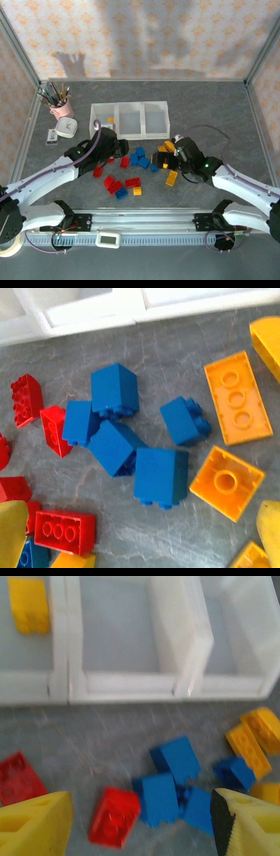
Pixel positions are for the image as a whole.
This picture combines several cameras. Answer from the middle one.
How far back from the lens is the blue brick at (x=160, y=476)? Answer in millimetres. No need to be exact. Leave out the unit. 165
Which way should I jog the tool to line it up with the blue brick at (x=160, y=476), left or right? right
